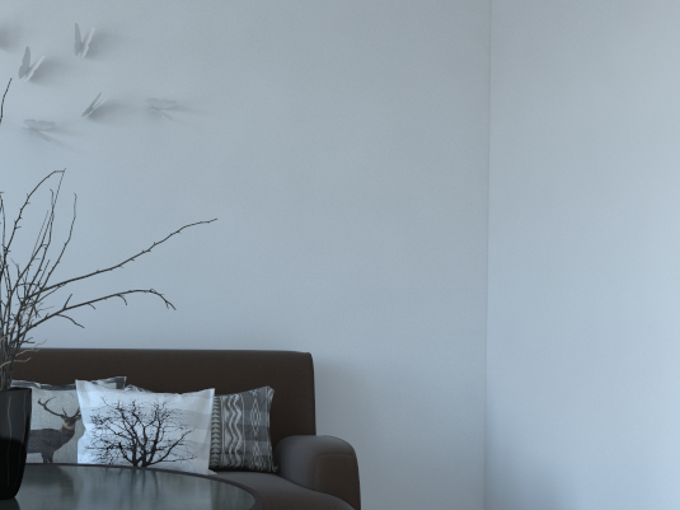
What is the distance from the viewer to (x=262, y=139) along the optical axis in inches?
169

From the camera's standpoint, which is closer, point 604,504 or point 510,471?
point 604,504

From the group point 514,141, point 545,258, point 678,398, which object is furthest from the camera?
point 514,141

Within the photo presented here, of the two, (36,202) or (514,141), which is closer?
(36,202)

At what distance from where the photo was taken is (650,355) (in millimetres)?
3352

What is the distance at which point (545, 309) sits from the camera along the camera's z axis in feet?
13.2

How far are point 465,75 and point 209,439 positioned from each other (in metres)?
1.84

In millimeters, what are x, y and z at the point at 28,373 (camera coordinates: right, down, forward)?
(-1054, 400, 3785)

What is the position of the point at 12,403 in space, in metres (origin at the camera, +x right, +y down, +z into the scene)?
(-0.80, 0.36, 2.71)

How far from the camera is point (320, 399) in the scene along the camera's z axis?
170 inches

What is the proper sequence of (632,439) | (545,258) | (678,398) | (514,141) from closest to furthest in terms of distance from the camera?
(678,398), (632,439), (545,258), (514,141)

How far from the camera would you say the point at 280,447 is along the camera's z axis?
3.90m

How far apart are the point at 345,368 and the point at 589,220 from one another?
1147mm

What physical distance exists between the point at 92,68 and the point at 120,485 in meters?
1.76

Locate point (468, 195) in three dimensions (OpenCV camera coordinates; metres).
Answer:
(0.51, -0.24, 4.52)

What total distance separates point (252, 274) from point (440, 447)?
40.0 inches

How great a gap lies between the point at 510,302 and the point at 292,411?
0.95 meters

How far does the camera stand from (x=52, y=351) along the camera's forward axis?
3853mm

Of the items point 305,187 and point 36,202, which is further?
point 305,187

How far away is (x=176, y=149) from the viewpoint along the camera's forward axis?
421 cm

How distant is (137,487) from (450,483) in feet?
5.89

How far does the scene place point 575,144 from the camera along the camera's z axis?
3.85 m

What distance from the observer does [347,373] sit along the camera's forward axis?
4.35 meters
